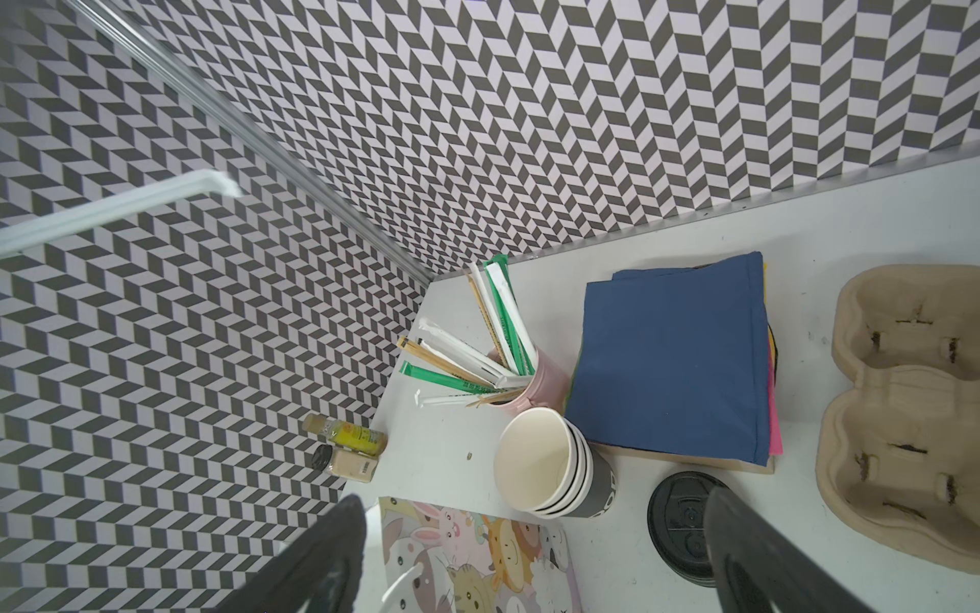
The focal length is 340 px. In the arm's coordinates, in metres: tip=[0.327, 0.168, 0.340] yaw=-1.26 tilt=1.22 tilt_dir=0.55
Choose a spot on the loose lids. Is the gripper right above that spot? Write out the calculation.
Loose lids: at (684, 525)
Where the gripper would land: (708, 584)
Error right in the image ≈ -0.001 m
Error up in the image ≈ 0.038 m
Image right, in the arm's axes = (cos(yaw), sin(yaw)) = (cos(-1.26), sin(-1.26)) = (0.306, -0.952)
Image up, in the arm's axes = (-sin(yaw), cos(yaw)) = (0.952, 0.306)
Move = error right * image right + error up * image up = -0.001 * (0.306, -0.952) + 0.038 * (0.952, 0.306) = (0.036, 0.013) m
Target = tip + move = (0.327, 0.168) + (0.036, 0.013) = (0.363, 0.181) m
Distance to move = sqrt(0.036^2 + 0.013^2) = 0.038 m
Lined up (within 0.02 m)? 0.038 >= 0.02, so no
